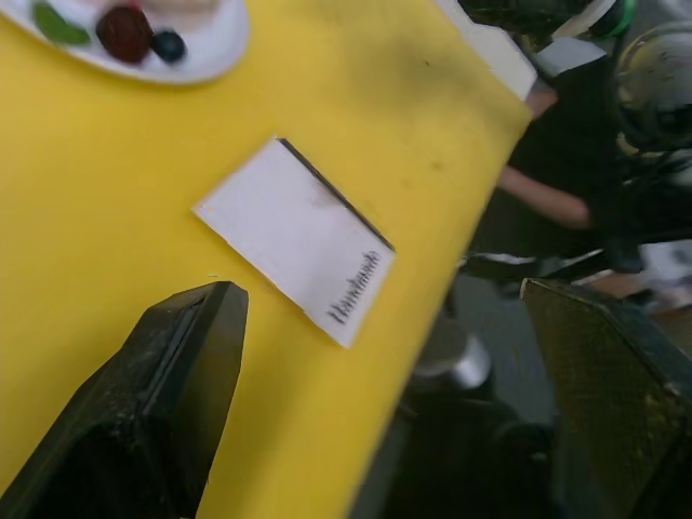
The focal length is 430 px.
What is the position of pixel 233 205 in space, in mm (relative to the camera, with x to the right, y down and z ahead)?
(-46, -22, 172)

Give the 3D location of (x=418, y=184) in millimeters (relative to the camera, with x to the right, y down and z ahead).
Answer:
(46, -49, 275)

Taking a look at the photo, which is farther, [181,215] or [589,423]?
[181,215]

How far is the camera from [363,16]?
32.1 centimetres

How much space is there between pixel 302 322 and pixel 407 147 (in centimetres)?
16.2

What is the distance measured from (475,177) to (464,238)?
7.4cm

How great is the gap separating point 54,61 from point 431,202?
8.05 inches

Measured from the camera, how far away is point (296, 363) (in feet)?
0.534

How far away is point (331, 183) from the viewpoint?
21.9 centimetres

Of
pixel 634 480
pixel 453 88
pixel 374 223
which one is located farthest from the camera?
pixel 453 88

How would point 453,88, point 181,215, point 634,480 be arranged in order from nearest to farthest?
point 634,480
point 181,215
point 453,88

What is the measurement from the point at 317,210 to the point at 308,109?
2.68 inches

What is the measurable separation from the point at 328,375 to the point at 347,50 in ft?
0.731

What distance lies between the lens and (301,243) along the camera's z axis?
0.610ft

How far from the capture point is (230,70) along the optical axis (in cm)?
20.4

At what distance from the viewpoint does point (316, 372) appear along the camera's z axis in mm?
167

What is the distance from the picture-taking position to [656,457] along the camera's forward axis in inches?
2.37

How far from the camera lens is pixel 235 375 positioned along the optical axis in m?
0.090

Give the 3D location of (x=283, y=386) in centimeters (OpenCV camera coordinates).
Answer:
(-2.3, 4.6, 15.5)

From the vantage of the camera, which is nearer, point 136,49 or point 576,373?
point 576,373

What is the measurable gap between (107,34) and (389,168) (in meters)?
0.157

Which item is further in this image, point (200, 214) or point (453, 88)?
point (453, 88)

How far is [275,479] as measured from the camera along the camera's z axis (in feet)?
0.455
